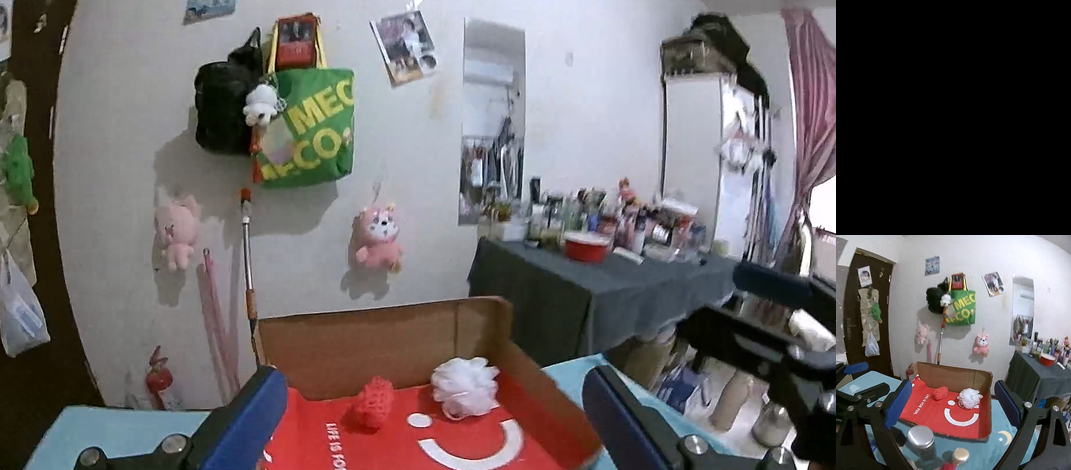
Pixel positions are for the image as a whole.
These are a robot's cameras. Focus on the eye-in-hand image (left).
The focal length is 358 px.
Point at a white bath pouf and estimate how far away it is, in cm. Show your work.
Location: (465, 387)
Edges: (464, 358), (464, 418)
Apparent size = 418 - 358 = 60 px
Actual size: about 8.1 cm
Distance = focal length * actual size / apparent size = 358 * 8.1 / 60 = 48.3 cm
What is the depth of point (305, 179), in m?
1.045
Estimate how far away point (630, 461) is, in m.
0.071
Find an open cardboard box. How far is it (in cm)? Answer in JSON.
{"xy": [375, 346], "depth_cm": 48.3}
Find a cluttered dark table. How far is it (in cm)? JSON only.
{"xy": [580, 282], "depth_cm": 92.9}
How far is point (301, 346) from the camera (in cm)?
44.5
